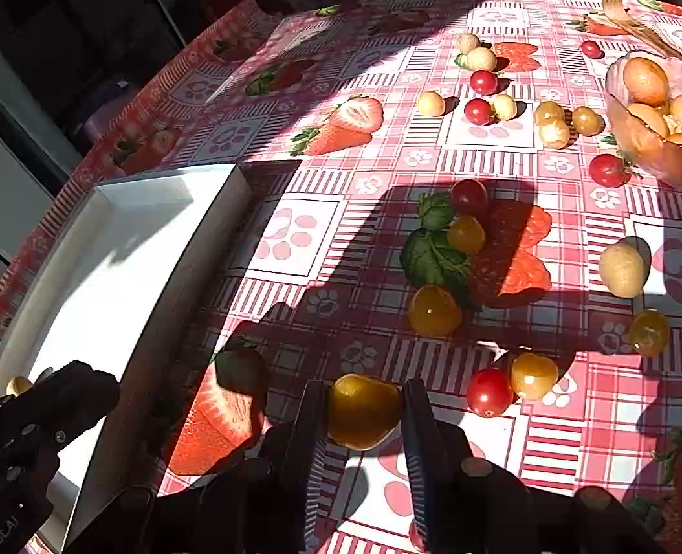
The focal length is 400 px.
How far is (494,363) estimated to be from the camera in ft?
0.571

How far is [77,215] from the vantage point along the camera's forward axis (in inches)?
13.68

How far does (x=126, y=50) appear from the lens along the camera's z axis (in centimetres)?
149.1

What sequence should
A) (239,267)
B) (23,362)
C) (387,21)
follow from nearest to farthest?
(239,267), (23,362), (387,21)

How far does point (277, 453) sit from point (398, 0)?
0.634m

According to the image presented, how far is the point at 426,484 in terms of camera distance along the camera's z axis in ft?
0.229

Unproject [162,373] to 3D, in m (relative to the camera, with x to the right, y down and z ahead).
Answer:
(-0.113, 0.059, 0.228)

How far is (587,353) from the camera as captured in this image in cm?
15.9

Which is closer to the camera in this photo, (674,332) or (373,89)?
(674,332)

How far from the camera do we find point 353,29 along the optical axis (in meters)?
0.470

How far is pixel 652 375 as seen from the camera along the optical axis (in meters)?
0.140

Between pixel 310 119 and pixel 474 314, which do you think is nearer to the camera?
pixel 474 314

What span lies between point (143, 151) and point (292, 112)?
0.667 ft

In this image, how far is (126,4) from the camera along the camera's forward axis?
4.565ft

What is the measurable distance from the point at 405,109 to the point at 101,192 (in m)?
0.321

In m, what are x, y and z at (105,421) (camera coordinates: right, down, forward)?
(-0.132, 0.078, 0.183)

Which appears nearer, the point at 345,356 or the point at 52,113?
the point at 345,356

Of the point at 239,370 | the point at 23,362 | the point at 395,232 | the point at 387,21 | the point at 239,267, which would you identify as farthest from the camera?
the point at 387,21

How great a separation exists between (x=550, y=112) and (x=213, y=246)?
0.831ft

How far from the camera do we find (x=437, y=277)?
0.211 meters

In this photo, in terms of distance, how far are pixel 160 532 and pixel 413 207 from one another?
223 mm

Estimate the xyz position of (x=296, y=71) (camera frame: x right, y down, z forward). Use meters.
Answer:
(-0.057, -0.248, 0.435)

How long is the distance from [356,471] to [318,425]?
90 mm
